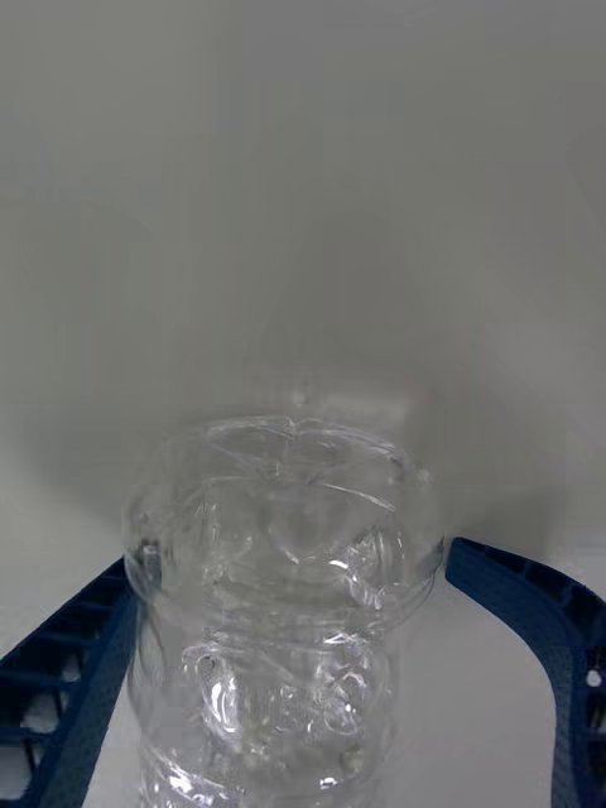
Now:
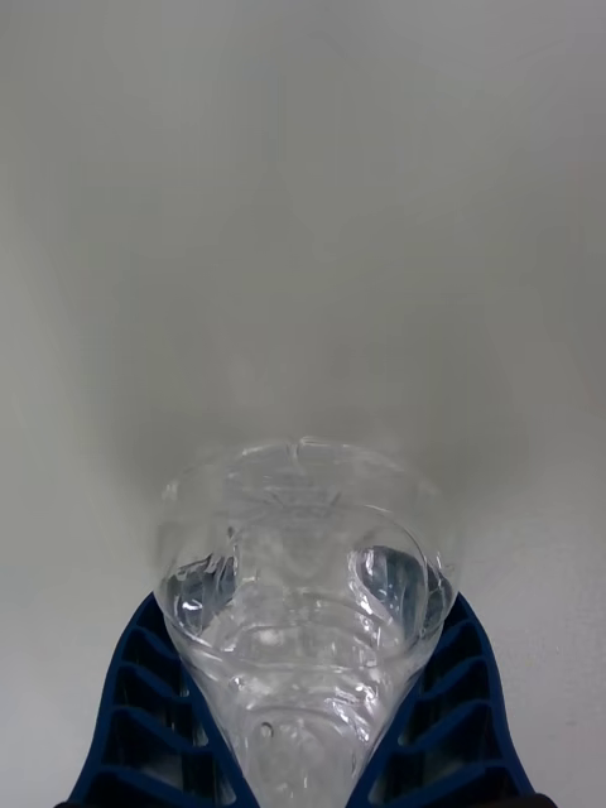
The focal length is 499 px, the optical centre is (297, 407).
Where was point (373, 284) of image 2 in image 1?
[313, 317]
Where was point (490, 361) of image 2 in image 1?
[452, 385]
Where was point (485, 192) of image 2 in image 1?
[421, 202]
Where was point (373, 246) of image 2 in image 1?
[307, 276]
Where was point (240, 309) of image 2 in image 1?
[178, 360]
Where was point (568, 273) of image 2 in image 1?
[525, 280]
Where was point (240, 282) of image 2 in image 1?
[173, 330]
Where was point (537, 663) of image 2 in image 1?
[542, 686]
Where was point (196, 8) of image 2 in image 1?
[74, 35]
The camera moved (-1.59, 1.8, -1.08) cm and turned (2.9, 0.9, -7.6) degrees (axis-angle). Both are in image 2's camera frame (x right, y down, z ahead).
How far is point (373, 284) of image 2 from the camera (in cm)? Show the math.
In image 1: (313, 317)
Lens distortion: small
With the camera's turn undone = (313, 317) rotated by (-2.9, -0.9, 7.6) degrees = (315, 345)
Disparity in y = 345 − 284 = 61 px
Pixels from centre = 345 − 407 = -62 px
Depth = (focal length × move down − pixels from centre × move ahead) ÷ disparity = (499 × 1.8 − (-62) × (-1.08)) ÷ 61 = (898.2 − 66.96) ÷ 61 = 831.24 ÷ 61 = 13.6 cm
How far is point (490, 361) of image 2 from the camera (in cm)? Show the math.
In image 1: (452, 385)
Lens distortion: small
With the camera's turn undone = (452, 385) rotated by (-2.9, -0.9, 7.6) degrees = (443, 430)
Disparity in y = 430 − 361 = 69 px
Pixels from centre = 430 − 407 = 23 px
Depth = (focal length × move down − pixels from centre × move ahead) ÷ disparity = (499 × 1.8 − 23 × (-1.08)) ÷ 69 = (898.2 − (-24.84)) ÷ 69 = 923.04 ÷ 69 = 13.4 cm
